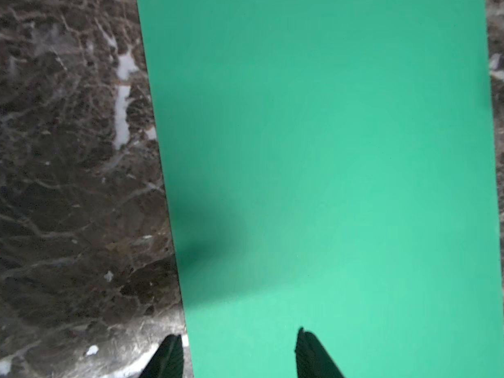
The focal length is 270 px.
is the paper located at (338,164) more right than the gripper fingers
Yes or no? yes
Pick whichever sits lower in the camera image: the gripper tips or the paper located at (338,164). the gripper tips
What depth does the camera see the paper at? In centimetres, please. 14.9 cm
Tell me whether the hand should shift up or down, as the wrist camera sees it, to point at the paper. up
